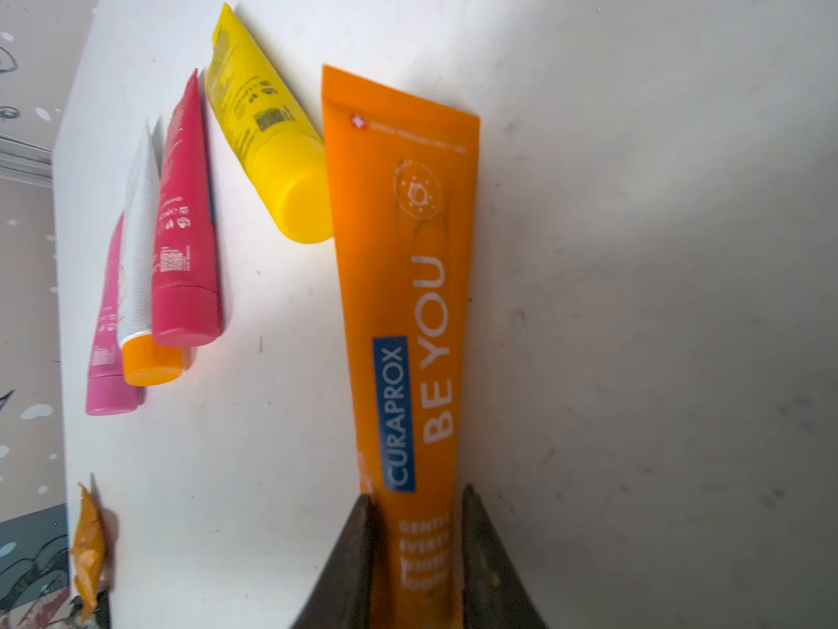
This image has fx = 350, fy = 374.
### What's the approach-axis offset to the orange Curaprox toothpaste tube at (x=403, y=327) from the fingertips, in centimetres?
The forward distance from the fingertips along the gripper's pointing direction to the orange Curaprox toothpaste tube at (x=403, y=327) is 0.8 cm.

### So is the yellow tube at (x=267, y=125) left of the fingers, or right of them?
With respect to the fingers, the yellow tube at (x=267, y=125) is located on the left.

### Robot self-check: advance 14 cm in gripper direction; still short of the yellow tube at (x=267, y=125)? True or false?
false

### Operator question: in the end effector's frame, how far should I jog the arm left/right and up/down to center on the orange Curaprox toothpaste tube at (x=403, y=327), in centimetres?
The sideways and vertical offset from the gripper's axis to the orange Curaprox toothpaste tube at (x=403, y=327) is 0.2 cm to the left and 4.8 cm up.

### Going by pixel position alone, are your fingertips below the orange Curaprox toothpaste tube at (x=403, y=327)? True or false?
True.

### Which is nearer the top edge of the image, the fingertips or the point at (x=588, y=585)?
The fingertips are nearer the top of the image than the point at (x=588, y=585).

